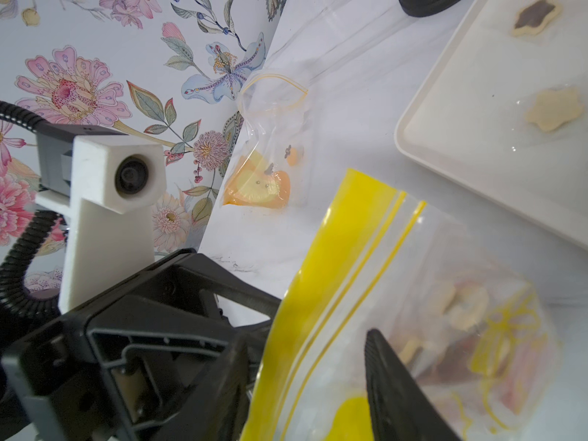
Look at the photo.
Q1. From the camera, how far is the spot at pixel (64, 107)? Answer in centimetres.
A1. 43.8

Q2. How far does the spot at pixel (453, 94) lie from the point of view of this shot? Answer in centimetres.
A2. 23.8

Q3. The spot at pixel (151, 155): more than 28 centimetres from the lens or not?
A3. no

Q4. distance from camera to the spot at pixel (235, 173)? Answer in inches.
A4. 15.7

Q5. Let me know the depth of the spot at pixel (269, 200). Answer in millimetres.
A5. 387

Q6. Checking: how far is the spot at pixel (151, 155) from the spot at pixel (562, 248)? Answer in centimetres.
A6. 27.0

